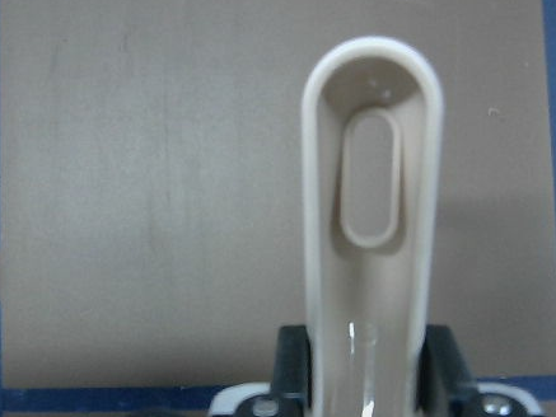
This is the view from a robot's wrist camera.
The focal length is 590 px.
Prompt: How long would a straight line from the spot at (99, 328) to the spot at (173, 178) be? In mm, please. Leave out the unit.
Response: 69

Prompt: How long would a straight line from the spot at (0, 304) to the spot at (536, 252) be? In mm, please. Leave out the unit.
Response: 220

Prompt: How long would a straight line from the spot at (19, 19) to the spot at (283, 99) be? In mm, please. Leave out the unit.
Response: 122

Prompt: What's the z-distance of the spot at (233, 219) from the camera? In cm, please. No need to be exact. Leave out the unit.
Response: 24

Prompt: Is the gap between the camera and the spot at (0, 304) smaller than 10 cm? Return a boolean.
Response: False

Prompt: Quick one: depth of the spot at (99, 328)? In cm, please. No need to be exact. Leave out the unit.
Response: 25

